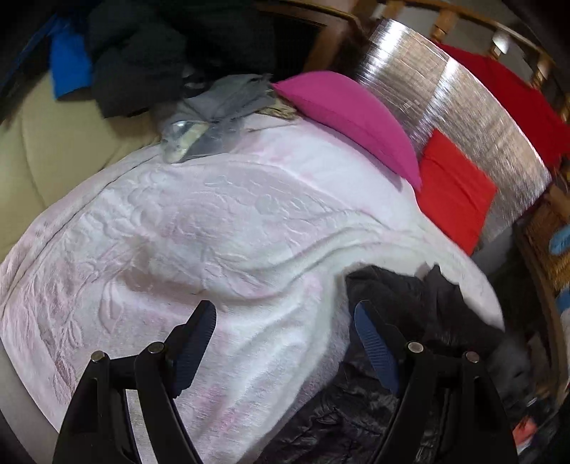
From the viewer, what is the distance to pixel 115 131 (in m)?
0.27

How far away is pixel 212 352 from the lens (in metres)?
0.19

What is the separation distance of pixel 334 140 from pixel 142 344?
52.3 cm

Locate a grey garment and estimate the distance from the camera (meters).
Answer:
[221,107], 0.346 meters

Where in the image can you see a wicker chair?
[545,221]

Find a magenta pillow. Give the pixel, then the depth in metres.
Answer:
(349, 118), 0.406 metres

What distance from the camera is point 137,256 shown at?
0.746 feet

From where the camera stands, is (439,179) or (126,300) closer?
(126,300)

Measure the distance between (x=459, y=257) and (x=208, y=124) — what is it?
0.78 metres

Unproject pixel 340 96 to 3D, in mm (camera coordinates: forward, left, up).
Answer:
(400, -130, 338)

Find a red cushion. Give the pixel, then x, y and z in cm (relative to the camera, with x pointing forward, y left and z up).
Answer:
(456, 189), at (62.3, -66.3, 21.4)

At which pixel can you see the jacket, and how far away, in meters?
(420, 307), 0.305 meters

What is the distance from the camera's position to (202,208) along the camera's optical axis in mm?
308

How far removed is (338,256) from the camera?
1.076 feet

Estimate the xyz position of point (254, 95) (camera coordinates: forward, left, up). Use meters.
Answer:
(0.404, 0.063, 0.335)

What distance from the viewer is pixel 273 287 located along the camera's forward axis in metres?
0.26

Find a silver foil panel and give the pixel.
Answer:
(463, 107)

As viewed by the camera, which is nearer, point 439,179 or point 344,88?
point 344,88

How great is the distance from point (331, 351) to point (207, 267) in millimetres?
175

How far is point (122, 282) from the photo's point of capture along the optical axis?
197mm

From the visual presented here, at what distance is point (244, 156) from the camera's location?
0.46 meters

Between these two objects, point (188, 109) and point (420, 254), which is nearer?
point (188, 109)
